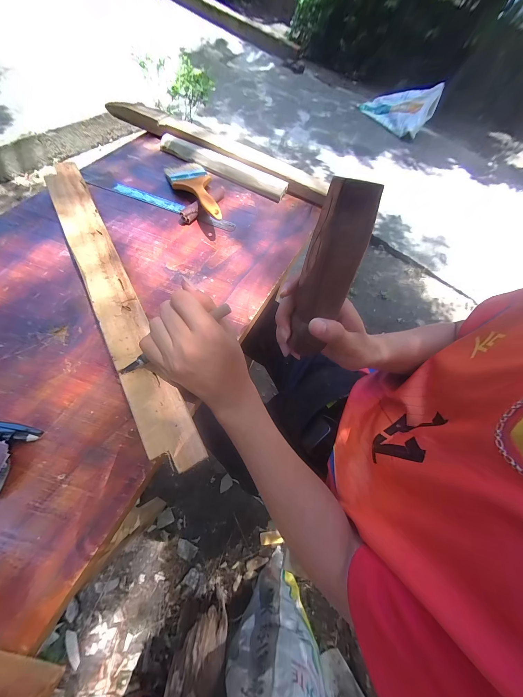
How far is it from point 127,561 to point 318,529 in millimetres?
1018

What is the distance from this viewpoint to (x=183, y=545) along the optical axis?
3.035 feet

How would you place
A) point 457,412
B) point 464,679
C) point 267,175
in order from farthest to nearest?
point 267,175, point 457,412, point 464,679

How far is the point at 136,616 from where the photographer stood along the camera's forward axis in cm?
83.3

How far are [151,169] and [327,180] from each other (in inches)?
89.79

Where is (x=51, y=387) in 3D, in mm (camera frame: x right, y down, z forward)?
(-231, 43, 268)

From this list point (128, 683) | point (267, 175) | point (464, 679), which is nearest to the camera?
point (464, 679)

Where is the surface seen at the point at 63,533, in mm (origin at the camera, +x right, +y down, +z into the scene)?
(-179, 167, 220)

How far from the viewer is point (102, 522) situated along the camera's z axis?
22.6cm

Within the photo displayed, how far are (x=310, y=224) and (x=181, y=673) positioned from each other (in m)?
1.06

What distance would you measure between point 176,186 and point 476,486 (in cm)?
54.0

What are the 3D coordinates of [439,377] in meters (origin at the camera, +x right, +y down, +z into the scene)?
(0.225, 0.036, 0.307)

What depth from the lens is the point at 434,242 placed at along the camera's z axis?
221.4 centimetres

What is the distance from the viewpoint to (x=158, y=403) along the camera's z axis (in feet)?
0.80

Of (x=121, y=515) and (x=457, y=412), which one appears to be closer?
(x=121, y=515)

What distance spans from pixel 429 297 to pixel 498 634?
83.12 inches

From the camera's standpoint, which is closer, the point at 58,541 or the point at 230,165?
the point at 58,541

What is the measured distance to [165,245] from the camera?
374mm

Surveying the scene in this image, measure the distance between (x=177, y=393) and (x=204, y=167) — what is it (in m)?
0.44

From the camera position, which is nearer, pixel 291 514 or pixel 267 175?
pixel 291 514

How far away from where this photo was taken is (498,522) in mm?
168

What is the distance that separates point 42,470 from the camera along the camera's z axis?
0.778ft

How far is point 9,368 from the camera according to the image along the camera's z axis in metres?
0.27
